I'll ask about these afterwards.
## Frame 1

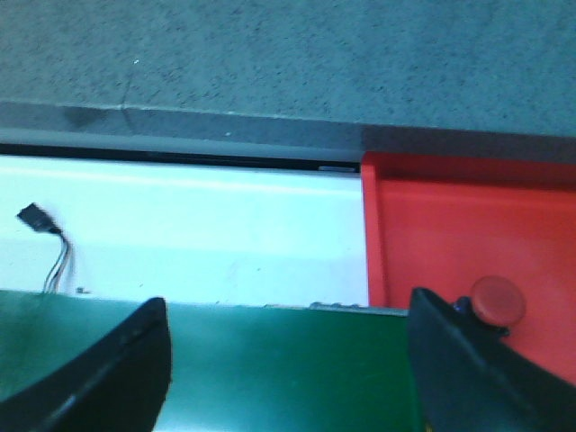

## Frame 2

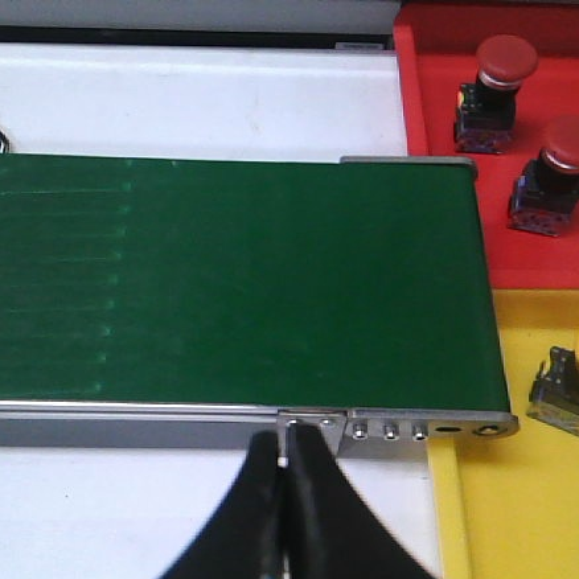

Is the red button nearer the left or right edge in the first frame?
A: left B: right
B

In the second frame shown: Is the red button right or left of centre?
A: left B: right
B

